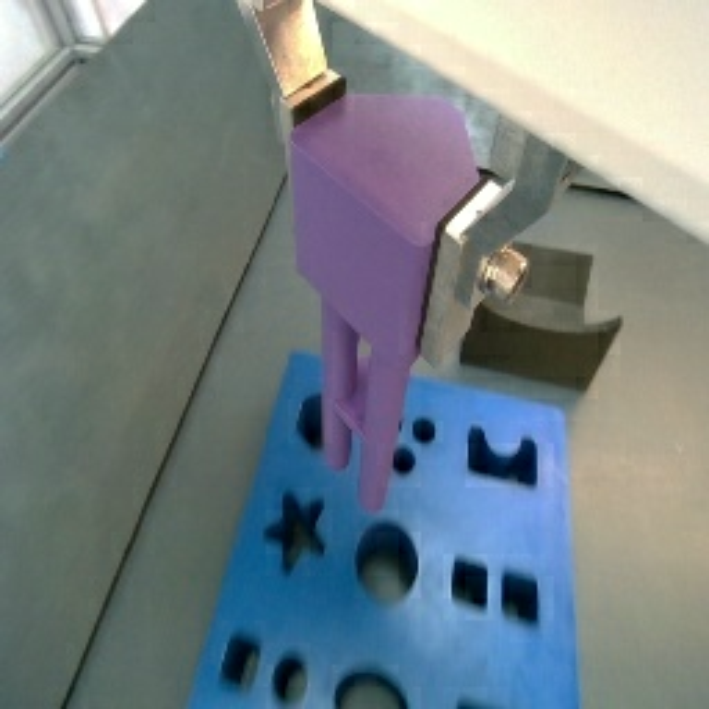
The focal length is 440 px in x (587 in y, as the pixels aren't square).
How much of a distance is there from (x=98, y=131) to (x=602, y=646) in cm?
50.8

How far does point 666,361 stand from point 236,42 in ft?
1.786

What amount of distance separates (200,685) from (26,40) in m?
0.930

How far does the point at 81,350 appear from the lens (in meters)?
0.345

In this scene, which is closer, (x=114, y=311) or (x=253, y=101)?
(x=114, y=311)

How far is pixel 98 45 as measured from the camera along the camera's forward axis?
81.8cm

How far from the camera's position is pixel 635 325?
435mm

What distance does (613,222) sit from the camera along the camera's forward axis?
0.504 meters

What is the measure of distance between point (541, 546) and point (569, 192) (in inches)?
14.69

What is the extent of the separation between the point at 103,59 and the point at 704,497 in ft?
1.936

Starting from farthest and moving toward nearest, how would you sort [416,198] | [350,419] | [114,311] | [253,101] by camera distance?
[253,101] > [114,311] > [350,419] > [416,198]

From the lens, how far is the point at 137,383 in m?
0.379

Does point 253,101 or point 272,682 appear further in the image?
point 253,101

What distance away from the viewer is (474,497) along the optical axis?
1.023 feet

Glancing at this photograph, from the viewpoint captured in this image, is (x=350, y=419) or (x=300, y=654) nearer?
(x=350, y=419)

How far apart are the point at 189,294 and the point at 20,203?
0.147 meters

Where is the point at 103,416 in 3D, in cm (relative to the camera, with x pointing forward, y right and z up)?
(35.2, -19.8, -3.6)

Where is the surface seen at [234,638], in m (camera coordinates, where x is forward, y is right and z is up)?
(0.281, -0.073, -0.137)

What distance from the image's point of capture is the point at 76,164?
35.7cm

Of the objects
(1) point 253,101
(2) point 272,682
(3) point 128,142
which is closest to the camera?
(2) point 272,682

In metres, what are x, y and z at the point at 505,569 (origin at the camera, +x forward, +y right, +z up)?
(0.288, 0.106, -0.106)

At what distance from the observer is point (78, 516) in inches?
12.93

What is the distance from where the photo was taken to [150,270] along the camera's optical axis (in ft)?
1.320
